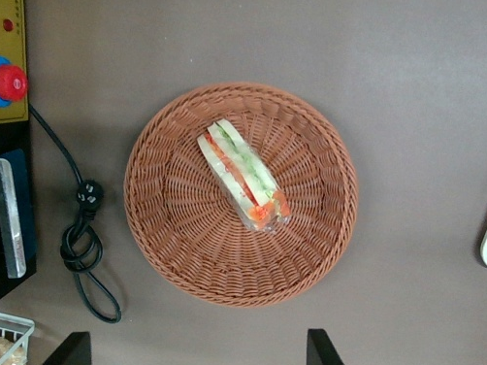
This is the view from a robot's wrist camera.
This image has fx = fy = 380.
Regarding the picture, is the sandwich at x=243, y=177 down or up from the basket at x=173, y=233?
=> up
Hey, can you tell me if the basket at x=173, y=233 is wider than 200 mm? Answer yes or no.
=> yes
